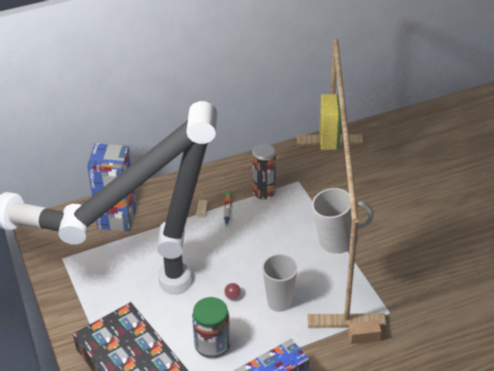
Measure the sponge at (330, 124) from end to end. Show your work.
Physical size ≈ 12.0 cm
Endpoints: (330, 94), (330, 149)
Size in the image = 149 - 94 = 55 px
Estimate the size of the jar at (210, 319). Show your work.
Physical size ≈ 12.4 cm
Endpoints: (210, 297), (212, 357)
Size in the image = √((212 - 210)² + (357 - 297)²) = 60 px
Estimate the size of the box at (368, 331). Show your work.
Physical size ≈ 6.6 cm
Endpoints: (348, 334), (380, 330)
Size in the image = √((380 - 348)² + (334 - 330)²) = 32 px
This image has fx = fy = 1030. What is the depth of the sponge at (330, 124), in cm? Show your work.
Distance = focal length · physical size / size in the image = 1030 · 12.0 / 55 = 224.7 cm
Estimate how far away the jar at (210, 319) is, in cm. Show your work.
Distance = focal length · physical size / size in the image = 1030 · 12.4 / 60 = 212.9 cm
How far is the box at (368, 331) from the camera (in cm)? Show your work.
Distance = focal length · physical size / size in the image = 1030 · 6.6 / 32 = 212.4 cm
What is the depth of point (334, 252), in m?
2.020
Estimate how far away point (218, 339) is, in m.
2.020
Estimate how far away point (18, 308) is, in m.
3.355
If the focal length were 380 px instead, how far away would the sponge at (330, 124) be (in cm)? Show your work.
Distance = focal length · physical size / size in the image = 380 · 12.0 / 55 = 82.9 cm
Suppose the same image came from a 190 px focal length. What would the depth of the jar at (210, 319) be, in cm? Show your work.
Distance = focal length · physical size / size in the image = 190 · 12.4 / 60 = 39.3 cm
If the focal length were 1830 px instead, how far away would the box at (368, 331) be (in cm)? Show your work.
Distance = focal length · physical size / size in the image = 1830 · 6.6 / 32 = 377.4 cm
